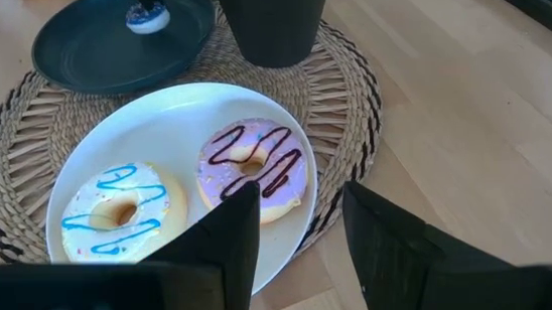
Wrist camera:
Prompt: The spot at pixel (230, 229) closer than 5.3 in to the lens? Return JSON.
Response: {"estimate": true}

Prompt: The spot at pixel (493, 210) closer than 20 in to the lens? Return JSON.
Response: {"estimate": true}

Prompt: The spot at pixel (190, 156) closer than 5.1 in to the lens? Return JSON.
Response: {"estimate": false}

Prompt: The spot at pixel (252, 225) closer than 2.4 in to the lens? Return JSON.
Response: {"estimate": false}

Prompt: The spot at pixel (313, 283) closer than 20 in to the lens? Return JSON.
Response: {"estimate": true}

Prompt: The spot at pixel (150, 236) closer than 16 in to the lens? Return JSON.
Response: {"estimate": true}

